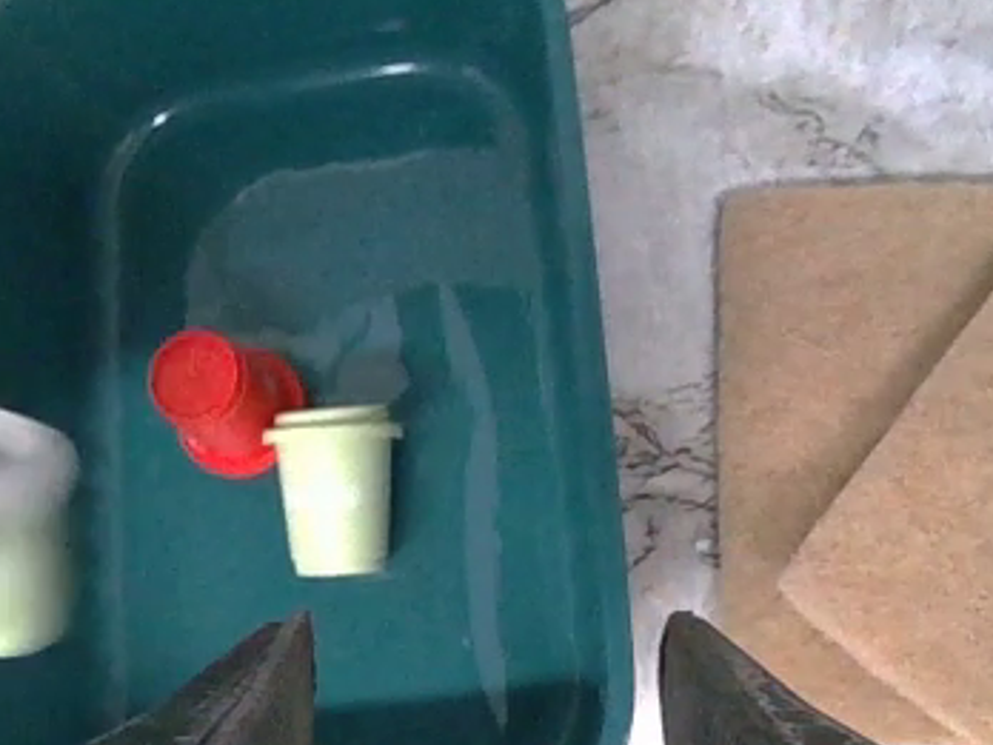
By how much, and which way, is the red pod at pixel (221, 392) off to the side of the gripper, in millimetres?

Left 65 mm.

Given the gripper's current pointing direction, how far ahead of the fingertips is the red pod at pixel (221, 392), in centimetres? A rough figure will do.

12 cm.

